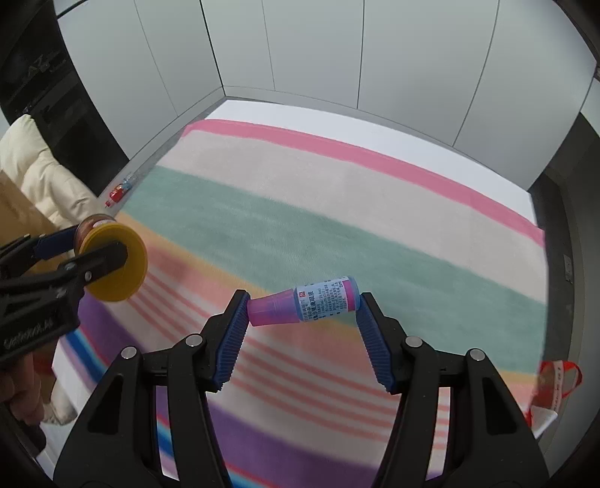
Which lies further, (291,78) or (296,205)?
(291,78)

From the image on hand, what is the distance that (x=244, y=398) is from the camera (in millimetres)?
144

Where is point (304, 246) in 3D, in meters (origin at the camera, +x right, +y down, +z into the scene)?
(0.003, 0.008, 0.204)

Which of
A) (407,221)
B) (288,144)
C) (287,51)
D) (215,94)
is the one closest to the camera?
(407,221)

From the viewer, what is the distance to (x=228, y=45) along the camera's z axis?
89.4cm

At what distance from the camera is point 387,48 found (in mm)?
603

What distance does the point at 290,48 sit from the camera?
802mm

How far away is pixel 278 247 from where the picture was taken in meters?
0.20

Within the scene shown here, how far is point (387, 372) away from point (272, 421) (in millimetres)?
127

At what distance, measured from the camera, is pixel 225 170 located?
0.26 meters

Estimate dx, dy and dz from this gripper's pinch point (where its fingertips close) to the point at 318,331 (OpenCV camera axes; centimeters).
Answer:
(1.3, 3.6, 3.9)

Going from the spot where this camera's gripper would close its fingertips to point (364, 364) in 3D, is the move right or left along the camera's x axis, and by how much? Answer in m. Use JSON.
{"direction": "right", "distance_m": 0.048}

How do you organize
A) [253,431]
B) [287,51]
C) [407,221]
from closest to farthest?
1. [253,431]
2. [407,221]
3. [287,51]

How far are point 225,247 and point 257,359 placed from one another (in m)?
0.10

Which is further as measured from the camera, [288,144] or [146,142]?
[146,142]

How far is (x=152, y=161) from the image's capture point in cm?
100.8

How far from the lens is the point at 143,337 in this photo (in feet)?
0.55

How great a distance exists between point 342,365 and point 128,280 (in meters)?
0.17

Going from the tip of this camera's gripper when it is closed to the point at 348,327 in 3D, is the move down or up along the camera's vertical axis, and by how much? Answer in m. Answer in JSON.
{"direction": "down", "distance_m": 0.034}

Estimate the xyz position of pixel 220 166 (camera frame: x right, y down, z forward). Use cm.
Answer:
(-9.9, -8.7, 26.2)

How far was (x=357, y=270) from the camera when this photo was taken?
19.0 centimetres

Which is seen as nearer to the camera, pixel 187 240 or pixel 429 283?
pixel 429 283

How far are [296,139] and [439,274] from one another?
0.743 feet

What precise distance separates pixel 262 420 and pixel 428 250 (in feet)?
0.68

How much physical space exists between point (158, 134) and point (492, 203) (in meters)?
1.41

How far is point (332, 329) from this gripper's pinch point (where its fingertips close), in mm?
57

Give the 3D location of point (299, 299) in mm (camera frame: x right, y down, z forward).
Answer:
(-1, 29, 106)
